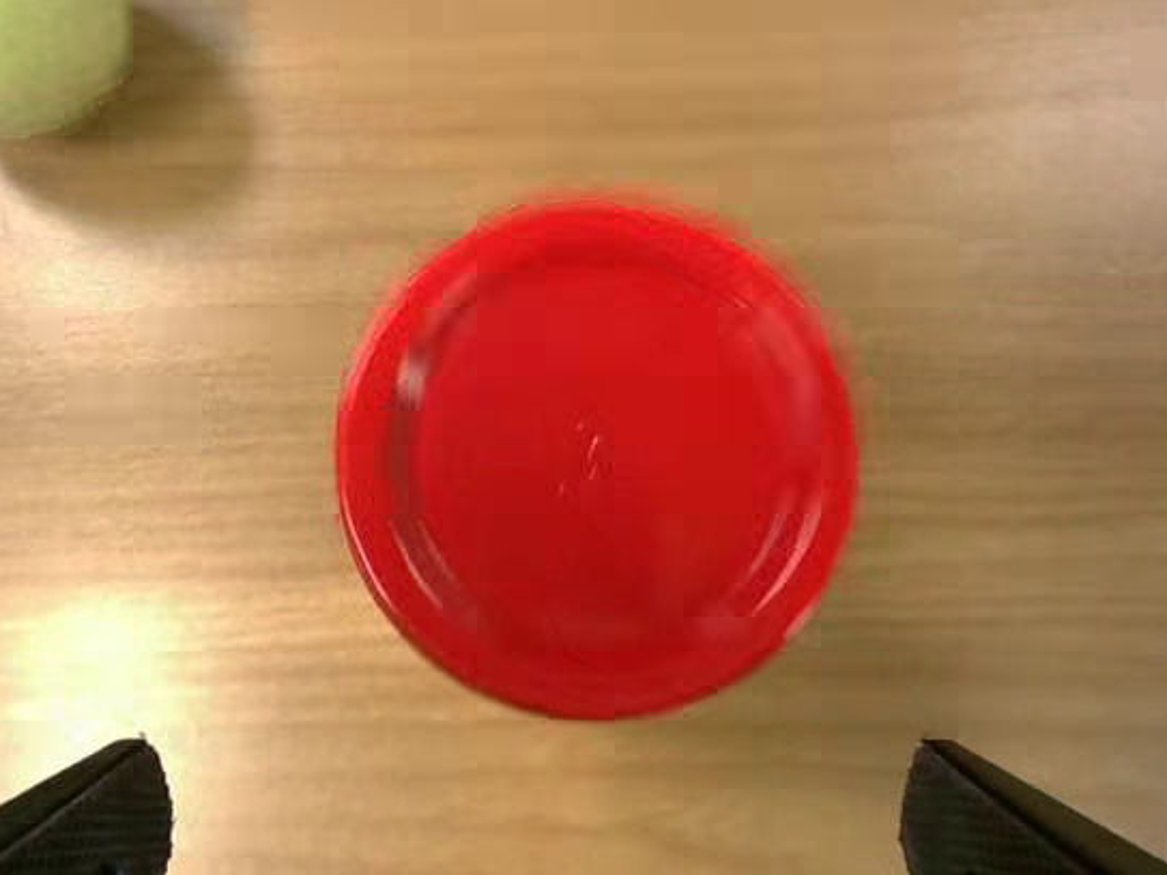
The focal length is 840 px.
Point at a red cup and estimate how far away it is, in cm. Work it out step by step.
Position in the image: (596, 441)
Edge pixels: (338, 461), (856, 461)
Size in the image = 856 - 338 = 518 px
Physical size ~ 6.1 cm
Distance from the camera = focal length * physical size / size in the image = 840 * 6.1 / 518 = 9.9 cm
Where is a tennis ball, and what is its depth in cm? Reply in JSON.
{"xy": [9, 50], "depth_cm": 17.3}
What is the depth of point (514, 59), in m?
0.218
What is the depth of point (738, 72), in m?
0.218
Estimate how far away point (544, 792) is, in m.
0.206
